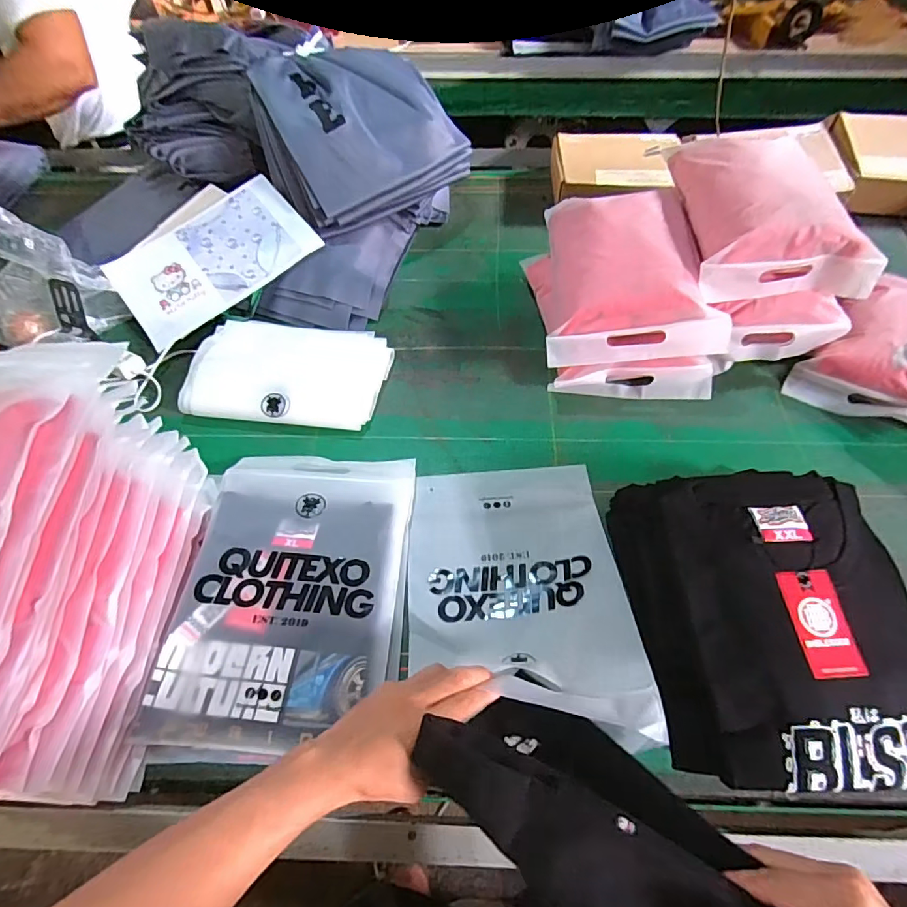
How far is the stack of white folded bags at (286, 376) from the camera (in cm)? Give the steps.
Endpoints: (190, 364), (385, 382)
True size ≈ 29.8 cm
Apparent size = √((385 − 190)² + (382 − 364)²) = 196 px
Focal length ≈ 490 px
Depth = focal length × true size / apparent size = 490 × 29.8 / 196 = 74.5 cm
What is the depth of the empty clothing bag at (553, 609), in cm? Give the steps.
Endpoints: (584, 465), (585, 717)
True size ≈ 28.4 cm
Apparent size = √((585 − 584)² + (717 − 465)²) = 252 px
Depth = focal length × true size / apparent size = 490 × 28.4 / 252 = 55.2 cm
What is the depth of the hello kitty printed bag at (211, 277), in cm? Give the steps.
Endpoints: (127, 308), (286, 201)
True size ≈ 33.4 cm
Apparent size = √((286 − 127)² + (308 − 201)²) = 192 px
Depth = focal length × true size / apparent size = 490 × 33.4 / 192 = 85.2 cm
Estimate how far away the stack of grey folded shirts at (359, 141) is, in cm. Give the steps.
Endpoints: (260, 141), (469, 141)
True size ≈ 36.8 cm
Apparent size = 469 − 260 = 209 px
Depth = focal length × true size / apparent size = 490 × 36.8 / 209 = 86.3 cm
